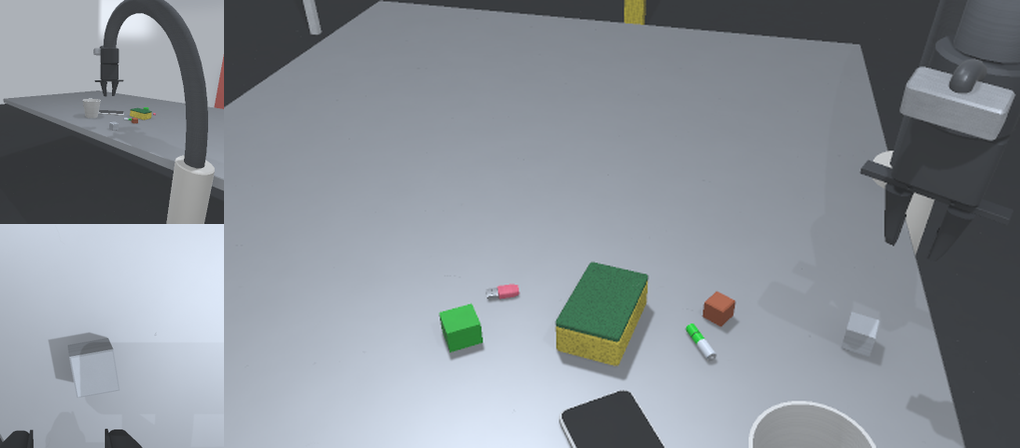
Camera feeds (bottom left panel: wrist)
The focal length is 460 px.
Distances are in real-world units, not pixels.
Please give distance of pixel (95, 402) from pixel (5, 225). Round it. Answer: 13 centimetres.
Estimate the distance between the camera and pixel (5, 225). Round it. Answer: 28 centimetres.
Are the camera and pixel (79, 287) less than 13 centimetres apart? (Y/N) Answer: N.
Tell me the distance between the camera and pixel (160, 252). Round it. Answer: 30 centimetres.
Let me know the depth of pixel (95, 402). Round it. Answer: 32 centimetres.
Compute the norm of the vector from pixel (174, 238) to pixel (79, 287). Round it. Answer: 7 centimetres.
Pixel (174, 238) is less than 10 centimetres from camera, true? (Y/N) Answer: N.
